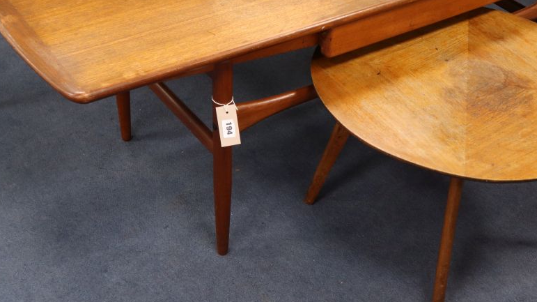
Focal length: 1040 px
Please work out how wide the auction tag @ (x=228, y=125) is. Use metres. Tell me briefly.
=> The auction tag @ (x=228, y=125) has a width of 0.039 m.
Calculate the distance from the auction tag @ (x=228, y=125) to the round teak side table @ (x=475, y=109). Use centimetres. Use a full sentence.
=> The auction tag @ (x=228, y=125) and the round teak side table @ (x=475, y=109) sit about 46.8 cm from each other.
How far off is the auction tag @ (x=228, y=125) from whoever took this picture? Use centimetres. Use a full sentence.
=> From the viewpoint of this photo, the auction tag @ (x=228, y=125) is 194.0 cm away.
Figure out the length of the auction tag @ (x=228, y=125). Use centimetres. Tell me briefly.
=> Tip to tip, the auction tag @ (x=228, y=125) measures about 7.7 cm.
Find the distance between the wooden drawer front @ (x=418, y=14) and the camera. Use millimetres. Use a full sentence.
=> From where the picture was taken, the wooden drawer front @ (x=418, y=14) is about 2073 mm away.
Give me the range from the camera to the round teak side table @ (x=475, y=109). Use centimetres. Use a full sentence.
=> The distance between the lens and the round teak side table @ (x=475, y=109) is 196.4 cm.
